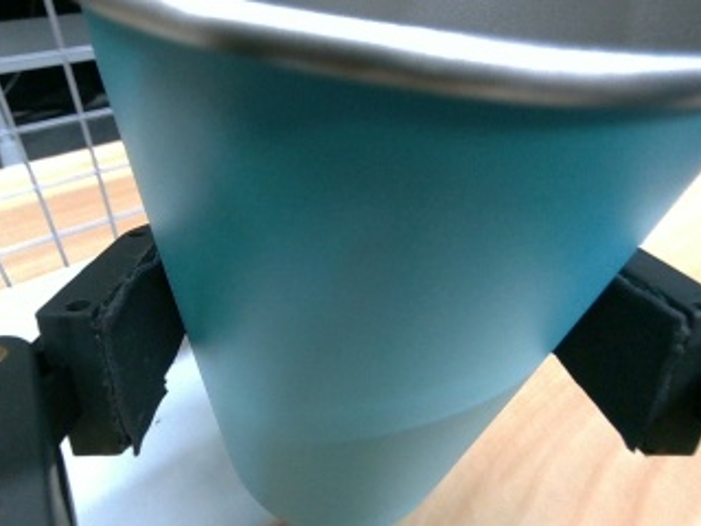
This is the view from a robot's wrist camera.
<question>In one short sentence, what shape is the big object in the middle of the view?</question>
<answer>It is a round, tapered shape that narrows towards the bottom.</answer>
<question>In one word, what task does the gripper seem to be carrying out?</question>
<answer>Grasping</answer>
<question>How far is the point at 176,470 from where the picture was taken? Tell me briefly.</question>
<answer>I'd say 0.165m.</answer>
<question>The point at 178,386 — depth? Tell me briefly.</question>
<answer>Looks like 0.191m.</answer>
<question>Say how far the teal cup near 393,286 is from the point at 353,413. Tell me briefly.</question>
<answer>About 0.028m.</answer>
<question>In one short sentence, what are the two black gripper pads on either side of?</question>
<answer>The black pads are on either side of a teal cup.</answer>
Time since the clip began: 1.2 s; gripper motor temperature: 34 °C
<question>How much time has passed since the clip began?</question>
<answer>1.2 seconds</answer>
